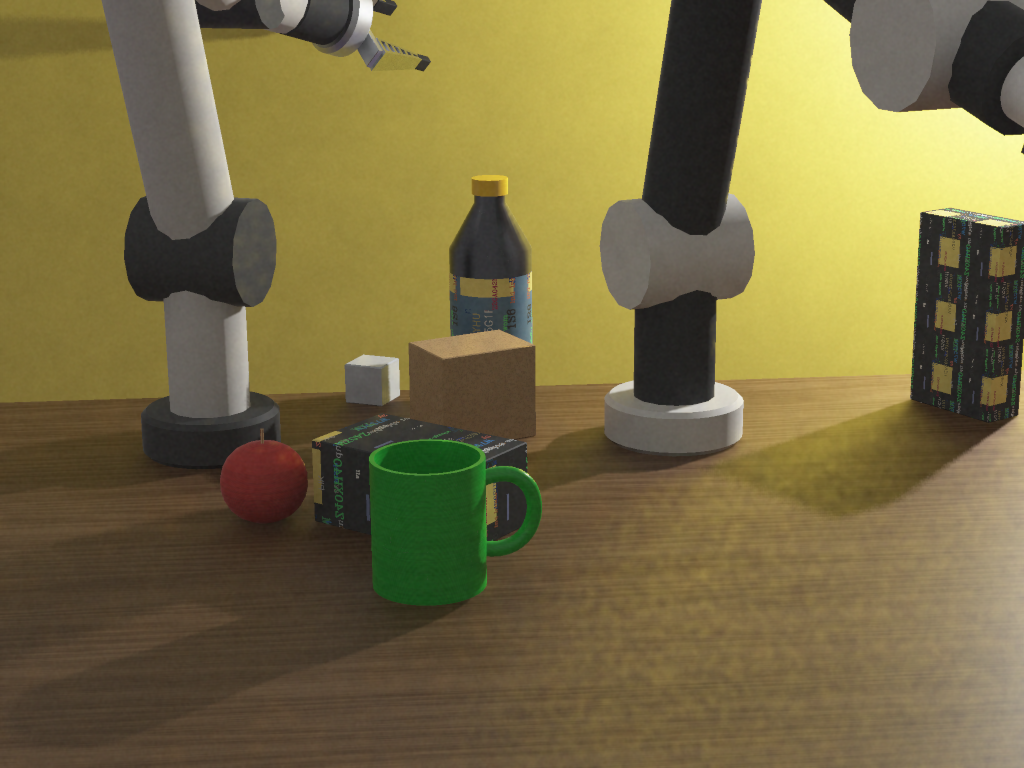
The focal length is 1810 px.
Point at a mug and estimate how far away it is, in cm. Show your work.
Position in the image: (438, 520)
Opposite edges: (371, 524), (540, 519)
Apparent size = sqrt((540 - 371)^2 + (524 - 519)^2) = 169 px
Physical size: about 10.9 cm
Distance from the camera = focal length * physical size / apparent size = 1810 * 10.9 / 169 = 116.7 cm
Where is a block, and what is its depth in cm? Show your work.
Position in the image: (372, 380)
Opposite edges: (372, 356), (372, 405)
Apparent size = 405 - 356 = 49 px
Physical size: about 4.2 cm
Distance from the camera = focal length * physical size / apparent size = 1810 * 4.2 / 49 = 155.1 cm
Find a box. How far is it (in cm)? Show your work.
Position in the image: (969, 314)
Opposite edges: (964, 415), (975, 212)
Apparent size = sqrt((975 - 964)^2 + (415 - 212)^2) = 203 px
Physical size: about 16.6 cm
Distance from the camera = focal length * physical size / apparent size = 1810 * 16.6 / 203 = 148.0 cm
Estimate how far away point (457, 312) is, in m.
1.497
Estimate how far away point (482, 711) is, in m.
0.972
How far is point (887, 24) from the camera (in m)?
1.041
